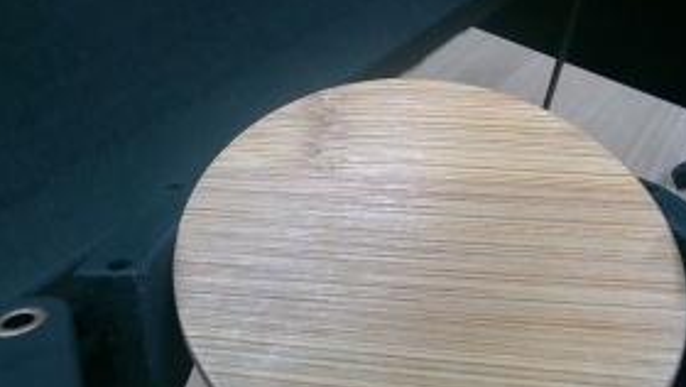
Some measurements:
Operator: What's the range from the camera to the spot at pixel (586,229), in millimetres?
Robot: Approximately 76 millimetres.
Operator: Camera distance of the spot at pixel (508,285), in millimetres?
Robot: Depth: 71 millimetres.
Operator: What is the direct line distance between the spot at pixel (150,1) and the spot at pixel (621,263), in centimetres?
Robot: Best guess: 22.9 centimetres.
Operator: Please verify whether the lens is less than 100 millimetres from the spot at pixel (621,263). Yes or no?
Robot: Yes.
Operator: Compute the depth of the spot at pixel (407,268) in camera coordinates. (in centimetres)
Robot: I'd estimate 7.3 centimetres.
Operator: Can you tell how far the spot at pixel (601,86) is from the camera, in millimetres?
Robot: Looks like 575 millimetres.
